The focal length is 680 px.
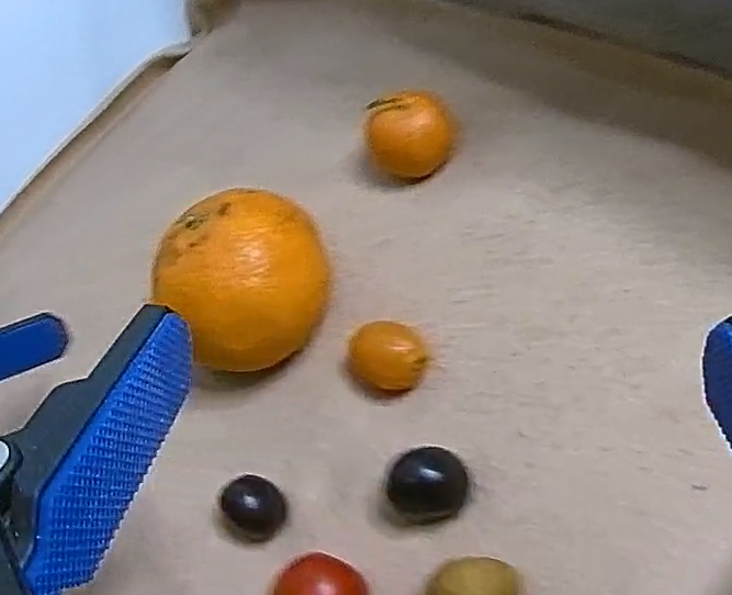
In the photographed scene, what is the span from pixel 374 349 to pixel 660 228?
0.11 m

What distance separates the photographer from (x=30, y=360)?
24.0 cm

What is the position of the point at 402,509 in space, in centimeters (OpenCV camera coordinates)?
(1.0, 6.9, 21.0)

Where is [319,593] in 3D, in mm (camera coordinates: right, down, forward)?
(-16, 91, 193)

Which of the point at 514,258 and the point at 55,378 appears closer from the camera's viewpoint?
the point at 514,258

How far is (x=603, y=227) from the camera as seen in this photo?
23.5cm

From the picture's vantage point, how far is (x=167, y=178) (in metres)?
0.35

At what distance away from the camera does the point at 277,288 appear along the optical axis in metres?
0.24

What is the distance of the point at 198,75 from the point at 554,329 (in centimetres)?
27.0

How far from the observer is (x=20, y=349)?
23.7 centimetres

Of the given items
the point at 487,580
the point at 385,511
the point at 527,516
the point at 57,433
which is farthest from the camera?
the point at 385,511

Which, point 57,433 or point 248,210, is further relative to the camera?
point 248,210

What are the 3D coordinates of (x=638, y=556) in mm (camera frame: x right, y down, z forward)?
(77, 82, 181)

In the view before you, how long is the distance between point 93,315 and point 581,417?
0.23 meters

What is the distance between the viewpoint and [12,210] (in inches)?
15.22

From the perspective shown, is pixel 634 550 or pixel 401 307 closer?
pixel 634 550

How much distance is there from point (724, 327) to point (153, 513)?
0.23 metres

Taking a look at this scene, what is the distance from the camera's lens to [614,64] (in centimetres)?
25.1

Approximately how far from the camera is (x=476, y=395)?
22.9 cm

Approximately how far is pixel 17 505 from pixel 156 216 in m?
0.28

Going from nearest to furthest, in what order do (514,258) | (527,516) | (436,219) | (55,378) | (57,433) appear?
(57,433) → (527,516) → (514,258) → (436,219) → (55,378)

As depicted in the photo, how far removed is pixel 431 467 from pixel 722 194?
13.8cm

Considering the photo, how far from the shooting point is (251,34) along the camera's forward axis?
379mm
